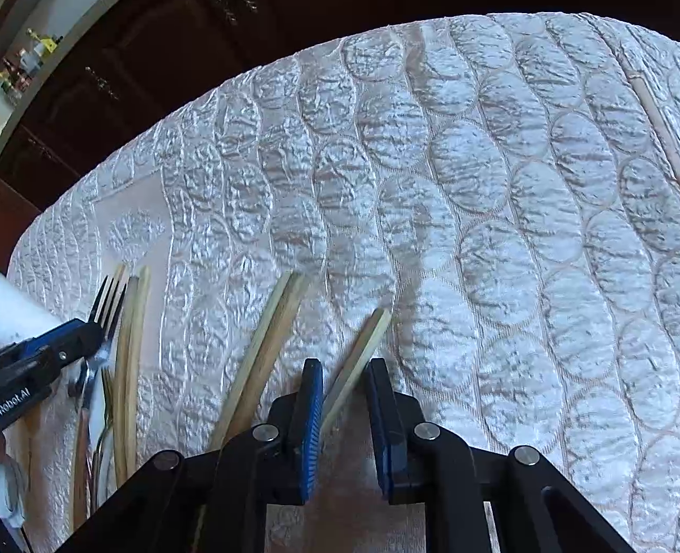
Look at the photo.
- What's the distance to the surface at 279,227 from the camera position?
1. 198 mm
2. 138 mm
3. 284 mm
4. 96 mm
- 2
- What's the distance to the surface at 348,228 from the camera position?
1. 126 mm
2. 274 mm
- 1
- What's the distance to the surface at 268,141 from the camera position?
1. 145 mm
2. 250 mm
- 1
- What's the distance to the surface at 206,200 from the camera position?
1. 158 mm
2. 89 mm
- 1
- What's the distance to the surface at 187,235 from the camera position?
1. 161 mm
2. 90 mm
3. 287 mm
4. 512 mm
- 1
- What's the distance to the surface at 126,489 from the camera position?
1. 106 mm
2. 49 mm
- 2
